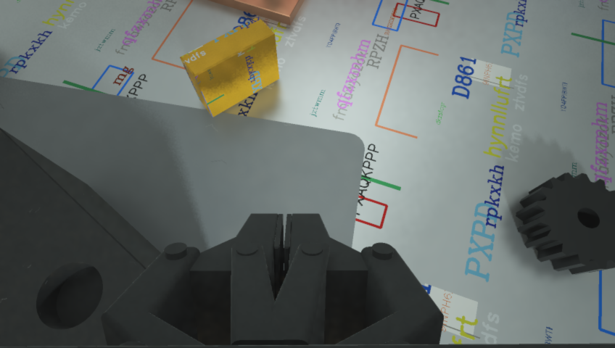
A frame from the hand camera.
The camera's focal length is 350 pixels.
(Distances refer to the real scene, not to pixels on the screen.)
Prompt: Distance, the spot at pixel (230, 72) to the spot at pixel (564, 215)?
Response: about 19.8 cm

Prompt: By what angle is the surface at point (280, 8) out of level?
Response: about 0°

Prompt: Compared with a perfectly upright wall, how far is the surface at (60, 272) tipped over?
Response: about 1°

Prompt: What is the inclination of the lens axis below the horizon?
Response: about 66°

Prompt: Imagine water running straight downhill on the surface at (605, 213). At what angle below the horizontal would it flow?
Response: about 0°

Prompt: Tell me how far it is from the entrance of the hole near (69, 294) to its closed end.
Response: about 1.1 cm

